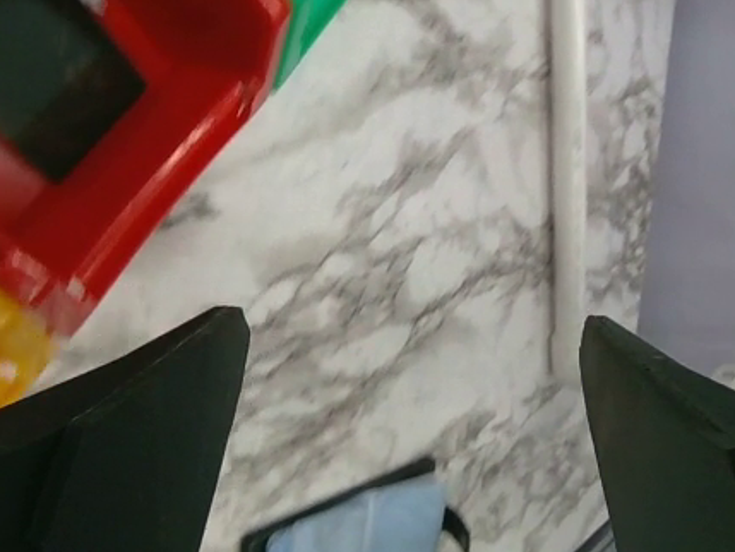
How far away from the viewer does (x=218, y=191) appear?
305 mm

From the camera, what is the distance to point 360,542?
410 millimetres

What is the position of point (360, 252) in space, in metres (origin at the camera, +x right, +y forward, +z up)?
(-0.003, 0.380, 0.013)

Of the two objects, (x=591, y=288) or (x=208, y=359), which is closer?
(x=208, y=359)

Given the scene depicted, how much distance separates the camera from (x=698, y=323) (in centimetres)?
71.5

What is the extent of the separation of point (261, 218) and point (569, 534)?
0.53 metres

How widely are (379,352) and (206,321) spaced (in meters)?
0.28

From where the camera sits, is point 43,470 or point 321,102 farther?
point 321,102

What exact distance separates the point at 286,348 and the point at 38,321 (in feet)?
0.56

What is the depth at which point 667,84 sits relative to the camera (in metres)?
0.71

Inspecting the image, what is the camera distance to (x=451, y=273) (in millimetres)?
449

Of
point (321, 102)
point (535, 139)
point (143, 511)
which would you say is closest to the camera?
point (143, 511)

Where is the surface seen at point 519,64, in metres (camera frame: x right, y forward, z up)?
(0.109, 0.468, 0.152)

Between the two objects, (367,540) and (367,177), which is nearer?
(367,177)

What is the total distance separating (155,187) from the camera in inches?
9.22

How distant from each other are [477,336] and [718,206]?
1.249 feet

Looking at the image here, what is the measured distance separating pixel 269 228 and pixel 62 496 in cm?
25.2

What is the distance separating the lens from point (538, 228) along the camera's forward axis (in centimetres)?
52.9

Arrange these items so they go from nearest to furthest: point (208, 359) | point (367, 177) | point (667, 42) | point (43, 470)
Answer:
point (43, 470) < point (208, 359) < point (367, 177) < point (667, 42)

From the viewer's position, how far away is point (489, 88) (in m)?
0.45

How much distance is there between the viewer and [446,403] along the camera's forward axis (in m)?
0.47

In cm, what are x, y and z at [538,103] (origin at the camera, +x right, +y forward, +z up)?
(13.1, 49.7, 13.1)

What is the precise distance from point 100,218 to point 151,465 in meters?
0.14
